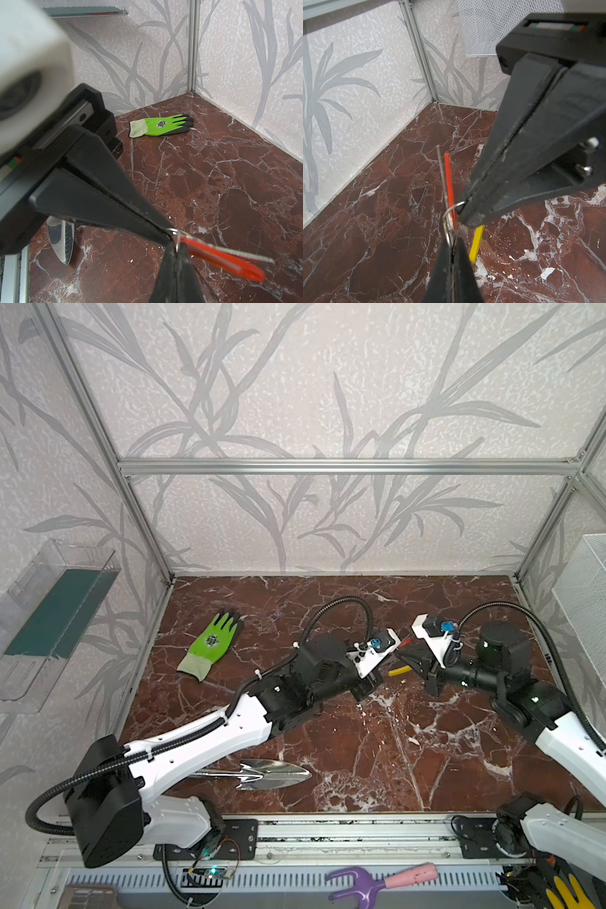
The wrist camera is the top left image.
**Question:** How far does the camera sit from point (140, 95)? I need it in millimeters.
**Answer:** About 806 millimeters

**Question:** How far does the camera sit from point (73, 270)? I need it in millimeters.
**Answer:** About 357 millimeters

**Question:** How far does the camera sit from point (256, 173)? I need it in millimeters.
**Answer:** About 449 millimeters

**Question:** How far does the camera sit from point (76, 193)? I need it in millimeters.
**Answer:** About 96 millimeters

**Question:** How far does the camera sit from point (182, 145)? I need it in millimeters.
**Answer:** About 570 millimeters

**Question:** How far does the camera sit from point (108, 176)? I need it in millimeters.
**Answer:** About 103 millimeters

